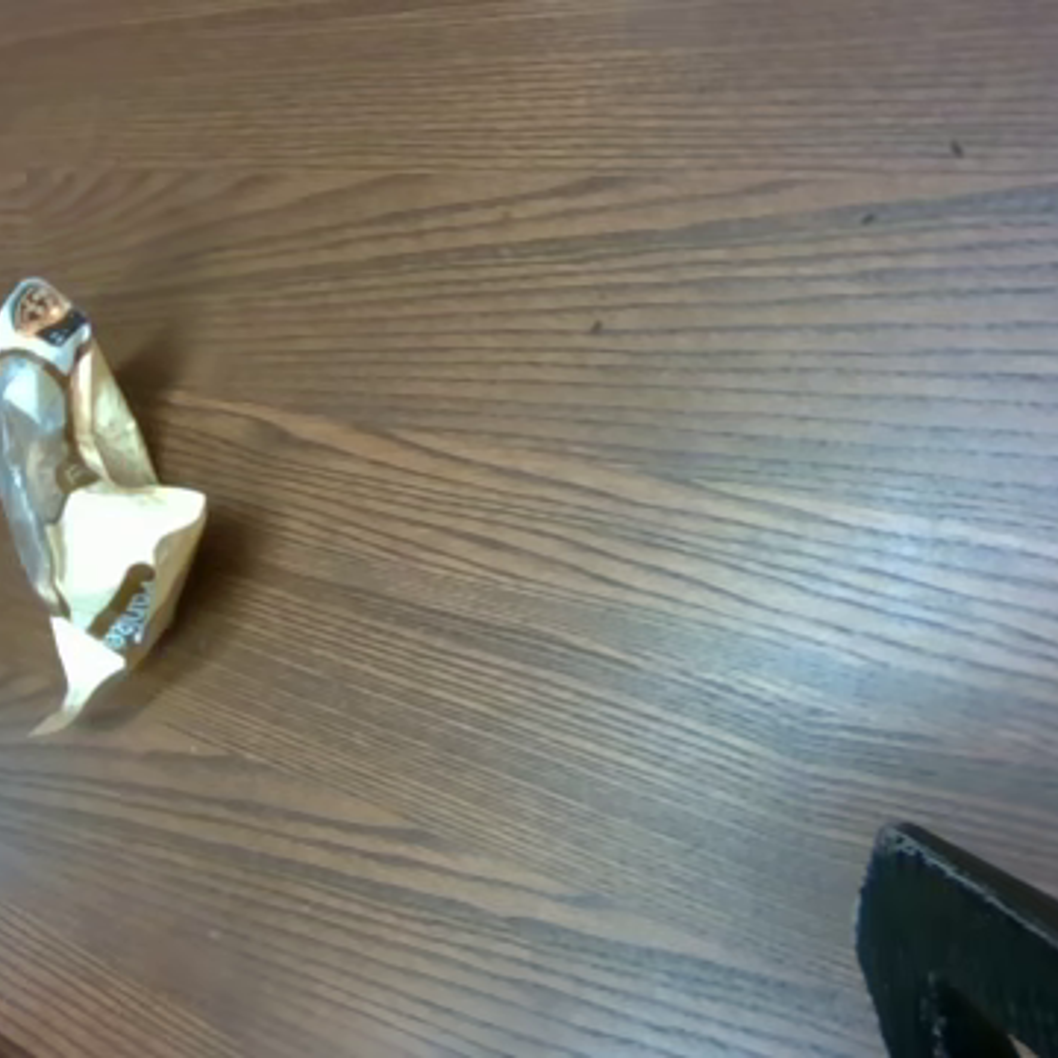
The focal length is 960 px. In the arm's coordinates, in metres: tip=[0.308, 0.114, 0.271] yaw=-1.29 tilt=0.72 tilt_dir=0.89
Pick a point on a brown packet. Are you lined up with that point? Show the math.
Brown packet: at (104, 527)
Spot straight below the gripper: (751, 723)
Error right in the picture ~ -0.252 m
Error up in the picture ~ 0.079 m
Picture right, in the arm's axes = (cos(yaw), sin(yaw)) = (cos(-1.29), sin(-1.29)) = (0.277, -0.961)
Picture up, in the arm's axes = (-sin(yaw), cos(yaw)) = (0.961, 0.277)
Move = error right * picture right + error up * picture up = -0.252 * (0.277, -0.961) + 0.079 * (0.961, 0.277) = (0.006, 0.264) m
Goal = tip + move = (0.308, 0.114) + (0.006, 0.264) = (0.314, 0.378) m
Length of the move = sqrt(0.006**2 + 0.264**2) = 0.264 m
Lined up (within 0.02 m)? 0.264 >= 0.02, so no
